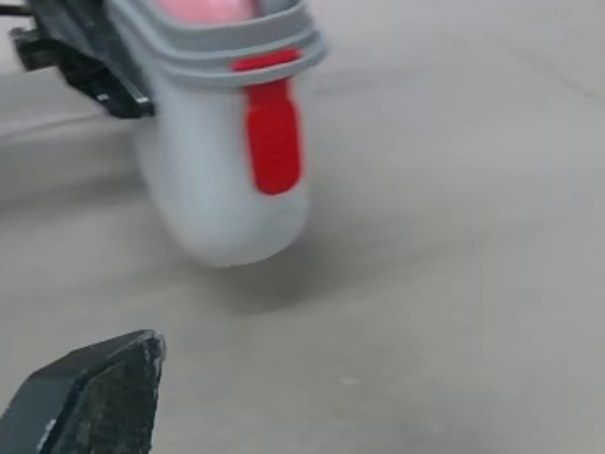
Q: Is point (205, 219) farther from the camera than point (77, 4)? Reply YES or NO.
A: NO
Q: the depth at point (207, 205)? (Unit: centimetres) Leave out the unit.
A: 19.1
Q: Does point (181, 17) appear deeper in the image than point (77, 362)? Reply YES or NO.
A: YES
